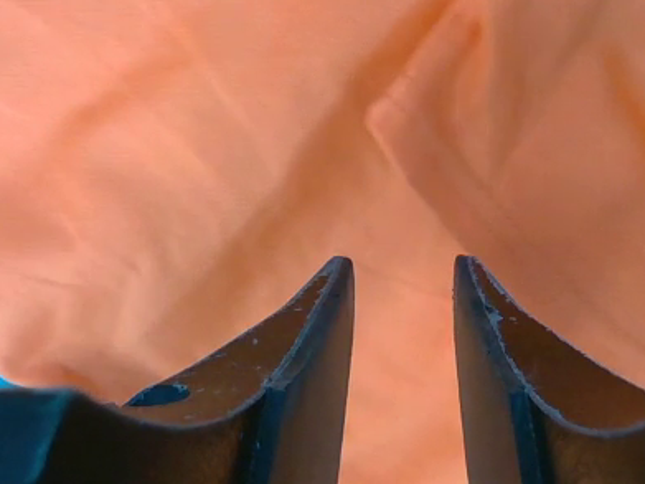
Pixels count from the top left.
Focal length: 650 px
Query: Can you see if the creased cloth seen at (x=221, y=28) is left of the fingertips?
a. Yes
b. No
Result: a
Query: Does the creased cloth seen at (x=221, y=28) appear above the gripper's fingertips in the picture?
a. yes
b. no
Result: a
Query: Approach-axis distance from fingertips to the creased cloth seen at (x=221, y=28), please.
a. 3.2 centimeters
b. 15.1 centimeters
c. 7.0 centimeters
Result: c
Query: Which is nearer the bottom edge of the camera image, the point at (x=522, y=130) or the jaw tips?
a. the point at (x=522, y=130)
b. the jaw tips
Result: b
